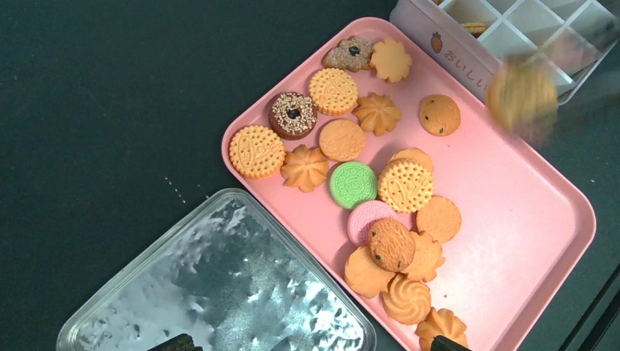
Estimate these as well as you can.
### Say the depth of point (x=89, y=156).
27.9 cm

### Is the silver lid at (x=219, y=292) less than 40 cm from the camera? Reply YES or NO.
YES

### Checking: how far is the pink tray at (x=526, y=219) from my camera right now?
29.6 cm

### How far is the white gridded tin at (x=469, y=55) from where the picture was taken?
29.0 cm

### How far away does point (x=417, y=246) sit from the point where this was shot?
26.9 cm

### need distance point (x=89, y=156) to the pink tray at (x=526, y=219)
40.3 cm

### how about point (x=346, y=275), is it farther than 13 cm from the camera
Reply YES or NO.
YES

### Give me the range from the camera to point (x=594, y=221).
28.9 cm

